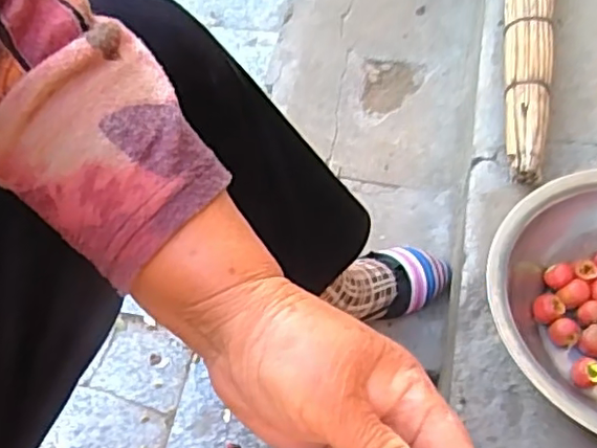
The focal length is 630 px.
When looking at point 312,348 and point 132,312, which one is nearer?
point 312,348

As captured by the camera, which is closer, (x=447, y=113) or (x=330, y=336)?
(x=330, y=336)

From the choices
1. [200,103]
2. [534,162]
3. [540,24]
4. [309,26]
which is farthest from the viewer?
[309,26]

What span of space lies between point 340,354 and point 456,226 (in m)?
0.621

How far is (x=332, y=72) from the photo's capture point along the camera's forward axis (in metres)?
1.047

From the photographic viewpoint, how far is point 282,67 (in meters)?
1.051

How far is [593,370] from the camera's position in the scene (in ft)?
1.847

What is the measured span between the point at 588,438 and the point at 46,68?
0.503 metres

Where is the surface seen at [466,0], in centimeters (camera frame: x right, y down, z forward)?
(28.0, -37.0, 112.1)

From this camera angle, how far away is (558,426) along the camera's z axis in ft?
1.792

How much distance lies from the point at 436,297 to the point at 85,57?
558 mm

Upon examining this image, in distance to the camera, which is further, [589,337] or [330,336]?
[589,337]

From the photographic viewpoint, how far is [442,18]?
43.44 inches

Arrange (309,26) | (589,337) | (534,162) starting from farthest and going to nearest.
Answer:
(309,26) → (534,162) → (589,337)

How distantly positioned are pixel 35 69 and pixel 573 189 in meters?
0.519

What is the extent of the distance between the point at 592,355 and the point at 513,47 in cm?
41.8

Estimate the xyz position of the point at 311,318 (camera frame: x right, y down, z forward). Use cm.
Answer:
(0.5, 4.0, 26.2)

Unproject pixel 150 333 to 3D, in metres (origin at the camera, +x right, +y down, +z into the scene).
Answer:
(-0.199, 0.148, 0.829)

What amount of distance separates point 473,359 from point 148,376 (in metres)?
0.415

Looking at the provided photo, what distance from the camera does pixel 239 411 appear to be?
0.280 meters

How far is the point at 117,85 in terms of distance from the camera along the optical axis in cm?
29.2

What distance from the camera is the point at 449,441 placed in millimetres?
253

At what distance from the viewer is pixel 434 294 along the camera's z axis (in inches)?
29.61
